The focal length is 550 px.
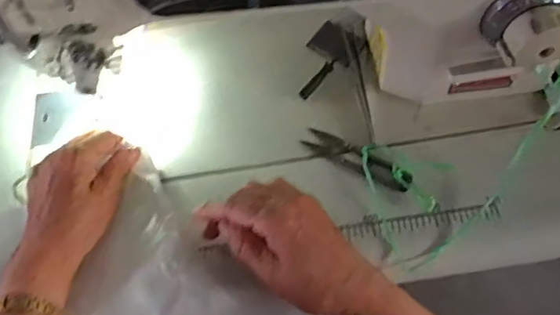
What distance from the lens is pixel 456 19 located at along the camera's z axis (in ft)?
1.261

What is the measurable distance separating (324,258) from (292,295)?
35mm

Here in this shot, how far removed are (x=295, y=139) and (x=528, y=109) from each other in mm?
197

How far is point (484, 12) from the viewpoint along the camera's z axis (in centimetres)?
38.4

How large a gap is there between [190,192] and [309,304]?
0.461ft

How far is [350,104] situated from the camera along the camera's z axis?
484 mm

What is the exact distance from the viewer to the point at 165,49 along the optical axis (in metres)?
0.534

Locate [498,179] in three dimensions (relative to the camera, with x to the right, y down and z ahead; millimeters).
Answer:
(173, 18, 433)

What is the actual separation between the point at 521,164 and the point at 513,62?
0.094 metres

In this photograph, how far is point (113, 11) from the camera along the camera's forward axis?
351 mm

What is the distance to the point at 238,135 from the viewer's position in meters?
0.481

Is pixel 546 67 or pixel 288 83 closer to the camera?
pixel 546 67

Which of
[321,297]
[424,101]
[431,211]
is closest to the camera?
[321,297]

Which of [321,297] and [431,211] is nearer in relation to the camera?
[321,297]

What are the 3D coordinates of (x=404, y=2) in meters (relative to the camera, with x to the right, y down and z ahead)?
(0.084, -0.104, 0.367)

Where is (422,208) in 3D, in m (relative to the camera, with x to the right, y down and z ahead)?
(0.113, 0.041, 0.432)

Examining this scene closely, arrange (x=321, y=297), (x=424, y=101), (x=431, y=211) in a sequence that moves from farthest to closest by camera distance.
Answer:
(x=424, y=101), (x=431, y=211), (x=321, y=297)

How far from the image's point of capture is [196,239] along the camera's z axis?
0.419m

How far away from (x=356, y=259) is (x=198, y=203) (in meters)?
0.140

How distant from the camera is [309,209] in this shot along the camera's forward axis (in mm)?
387

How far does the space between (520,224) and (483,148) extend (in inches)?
2.62

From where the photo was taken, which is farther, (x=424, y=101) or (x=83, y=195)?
(x=424, y=101)

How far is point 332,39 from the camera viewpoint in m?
0.508
